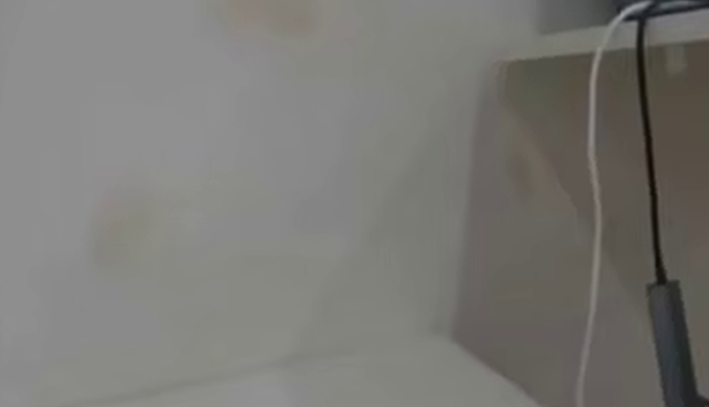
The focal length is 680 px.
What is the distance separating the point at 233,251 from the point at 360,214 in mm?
120

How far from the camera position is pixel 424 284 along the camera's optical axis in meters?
0.648

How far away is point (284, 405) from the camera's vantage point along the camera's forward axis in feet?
1.721

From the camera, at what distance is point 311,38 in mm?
595

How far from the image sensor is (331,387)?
55.1cm

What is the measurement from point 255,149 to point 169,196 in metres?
0.083

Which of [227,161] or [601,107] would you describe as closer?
[227,161]

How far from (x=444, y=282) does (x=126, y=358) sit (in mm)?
301

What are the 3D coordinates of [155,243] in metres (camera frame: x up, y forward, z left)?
(-0.034, 0.569, 0.167)

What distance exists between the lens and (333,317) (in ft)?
2.045

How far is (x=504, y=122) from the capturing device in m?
0.659

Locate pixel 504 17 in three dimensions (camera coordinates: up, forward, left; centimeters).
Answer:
(17.1, 64.9, -14.0)

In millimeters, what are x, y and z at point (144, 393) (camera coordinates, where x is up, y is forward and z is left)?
(-165, 574, 182)

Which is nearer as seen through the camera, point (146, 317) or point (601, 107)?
point (146, 317)

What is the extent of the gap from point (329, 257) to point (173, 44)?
0.223 m

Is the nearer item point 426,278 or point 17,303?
point 17,303

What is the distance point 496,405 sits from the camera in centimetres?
49.3

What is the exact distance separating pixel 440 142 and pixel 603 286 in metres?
0.242

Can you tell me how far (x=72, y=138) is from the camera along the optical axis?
545 mm

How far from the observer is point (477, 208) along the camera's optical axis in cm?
65.8

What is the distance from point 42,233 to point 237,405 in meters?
0.208
